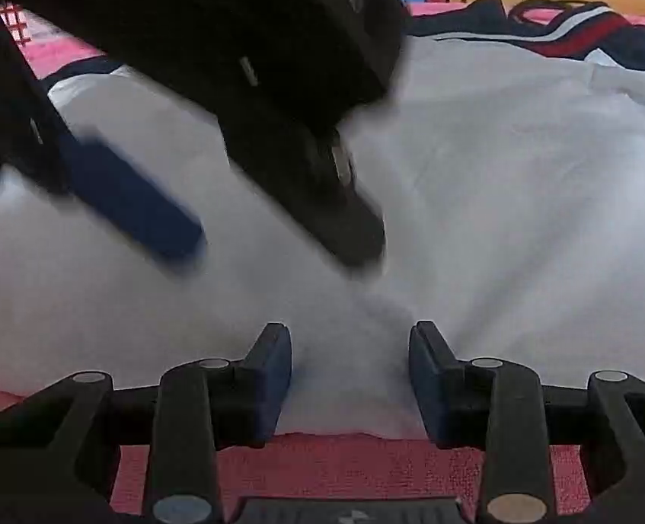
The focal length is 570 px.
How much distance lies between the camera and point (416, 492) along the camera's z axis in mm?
135

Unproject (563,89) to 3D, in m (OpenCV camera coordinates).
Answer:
(0.115, -0.081, 0.247)

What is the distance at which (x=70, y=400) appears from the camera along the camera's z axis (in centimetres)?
8.3

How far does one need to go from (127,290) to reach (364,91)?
0.429 ft

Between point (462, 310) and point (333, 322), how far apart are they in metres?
0.04

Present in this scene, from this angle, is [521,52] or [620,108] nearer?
[620,108]

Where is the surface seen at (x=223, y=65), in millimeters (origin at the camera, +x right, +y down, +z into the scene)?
(-17, -33, 93)

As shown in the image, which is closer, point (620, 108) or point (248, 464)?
point (248, 464)

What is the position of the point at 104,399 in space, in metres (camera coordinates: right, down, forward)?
(-0.034, 0.022, 0.084)

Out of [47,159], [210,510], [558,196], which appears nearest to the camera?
[210,510]

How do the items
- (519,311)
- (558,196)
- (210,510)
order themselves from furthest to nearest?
(558,196) > (519,311) > (210,510)

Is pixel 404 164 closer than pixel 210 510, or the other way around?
pixel 210 510

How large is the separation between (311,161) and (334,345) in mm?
79

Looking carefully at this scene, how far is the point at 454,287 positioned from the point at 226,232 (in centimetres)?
8.2

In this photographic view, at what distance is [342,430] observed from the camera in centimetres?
15.1

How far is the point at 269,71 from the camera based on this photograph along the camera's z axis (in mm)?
91

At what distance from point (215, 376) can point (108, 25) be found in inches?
2.45

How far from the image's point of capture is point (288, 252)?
0.20m

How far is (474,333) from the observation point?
0.17 meters

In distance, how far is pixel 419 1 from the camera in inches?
21.26

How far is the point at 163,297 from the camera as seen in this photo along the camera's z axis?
7.36 inches

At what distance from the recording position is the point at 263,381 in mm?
100

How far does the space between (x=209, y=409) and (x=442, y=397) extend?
0.137ft
